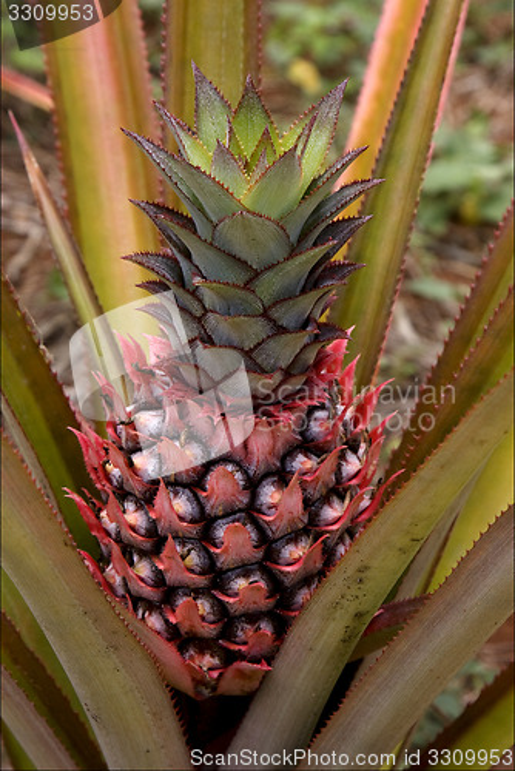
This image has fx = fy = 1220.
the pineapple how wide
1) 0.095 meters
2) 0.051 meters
1
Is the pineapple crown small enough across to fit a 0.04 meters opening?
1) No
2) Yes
1
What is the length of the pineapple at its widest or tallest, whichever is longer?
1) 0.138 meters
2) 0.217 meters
2
